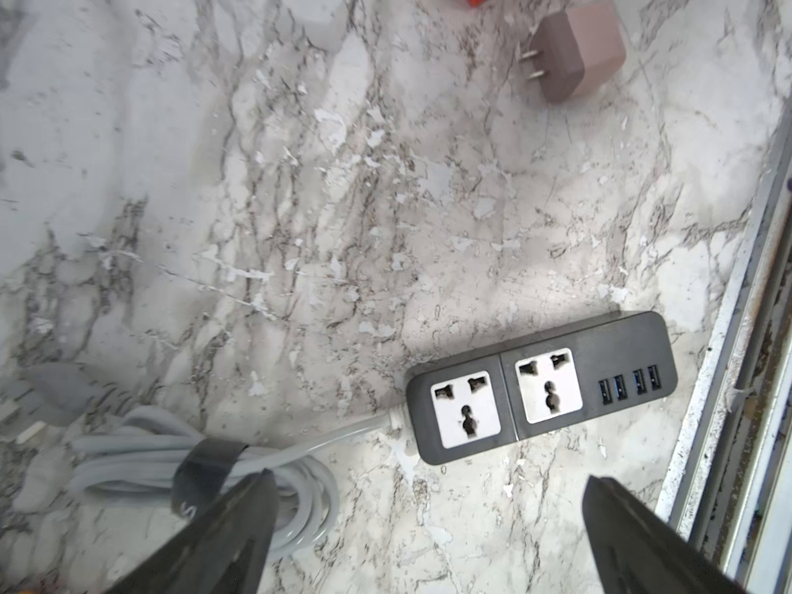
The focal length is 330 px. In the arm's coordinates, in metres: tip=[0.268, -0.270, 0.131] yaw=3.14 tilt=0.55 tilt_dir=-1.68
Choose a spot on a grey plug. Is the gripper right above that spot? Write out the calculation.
Grey plug: pixel (58, 391)
Where the gripper would land: (418, 412)
Error right in the image ~ -0.208 m
Error up in the image ~ 0.011 m
Image right, in the arm's axes = (cos(yaw), sin(yaw)) = (cos(3.14), sin(3.14)) = (-1.000, 0.002)
Image up, in the arm's axes = (-sin(yaw), cos(yaw)) = (-0.002, -1.000)
Move = error right * image right + error up * image up = -0.208 * (-1.000, 0.002) + 0.011 * (-0.002, -1.000) = (0.208, -0.011) m
Goal = tip + move = (0.268, -0.270) + (0.208, -0.011) = (0.476, -0.281) m
Length of the move = sqrt(0.208**2 + (-0.011)**2) = 0.208 m
Lined up (within 0.02 m)? 0.208 >= 0.02, so no
